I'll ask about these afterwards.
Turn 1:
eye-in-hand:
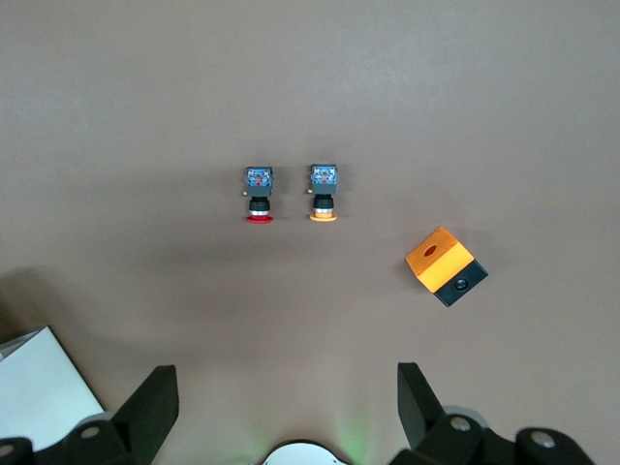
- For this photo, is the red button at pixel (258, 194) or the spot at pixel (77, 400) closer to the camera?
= red button at pixel (258, 194)
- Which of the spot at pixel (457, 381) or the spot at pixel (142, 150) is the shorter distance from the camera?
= spot at pixel (142, 150)
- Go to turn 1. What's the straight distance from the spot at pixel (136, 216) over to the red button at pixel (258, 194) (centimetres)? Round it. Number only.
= 19
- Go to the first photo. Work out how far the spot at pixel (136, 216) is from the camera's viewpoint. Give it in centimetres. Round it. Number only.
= 55
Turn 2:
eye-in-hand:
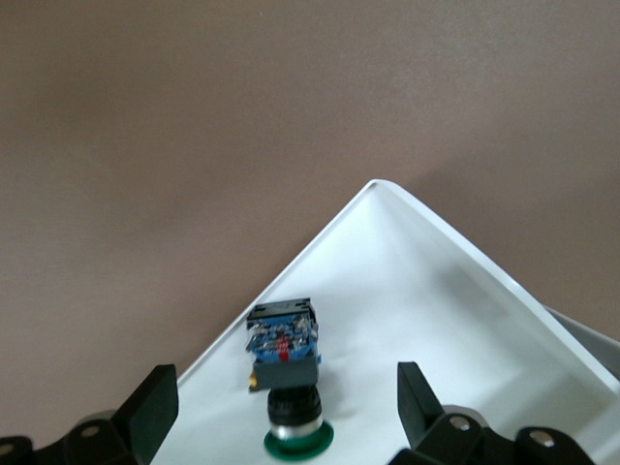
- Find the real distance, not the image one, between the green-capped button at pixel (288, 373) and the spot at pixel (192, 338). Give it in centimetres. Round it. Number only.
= 14
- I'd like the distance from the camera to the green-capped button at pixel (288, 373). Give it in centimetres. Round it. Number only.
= 20
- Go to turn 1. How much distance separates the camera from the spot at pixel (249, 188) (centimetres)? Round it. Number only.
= 51
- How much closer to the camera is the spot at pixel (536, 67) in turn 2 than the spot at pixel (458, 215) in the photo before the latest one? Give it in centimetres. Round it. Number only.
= 27
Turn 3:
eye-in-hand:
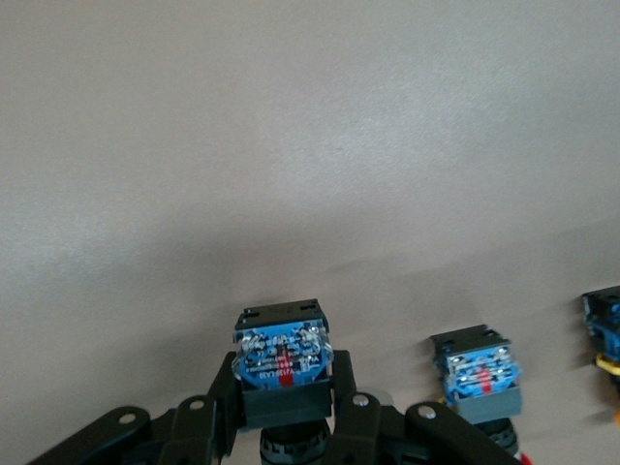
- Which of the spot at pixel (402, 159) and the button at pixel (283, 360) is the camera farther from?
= spot at pixel (402, 159)
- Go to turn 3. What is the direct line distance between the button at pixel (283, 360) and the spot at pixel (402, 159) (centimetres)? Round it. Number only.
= 12
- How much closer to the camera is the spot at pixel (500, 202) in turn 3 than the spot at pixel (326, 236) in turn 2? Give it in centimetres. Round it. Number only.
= 7
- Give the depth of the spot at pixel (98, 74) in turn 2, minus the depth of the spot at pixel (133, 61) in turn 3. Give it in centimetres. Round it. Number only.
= 9
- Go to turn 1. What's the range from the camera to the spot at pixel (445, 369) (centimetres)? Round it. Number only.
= 63
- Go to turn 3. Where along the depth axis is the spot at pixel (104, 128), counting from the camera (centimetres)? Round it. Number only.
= 19
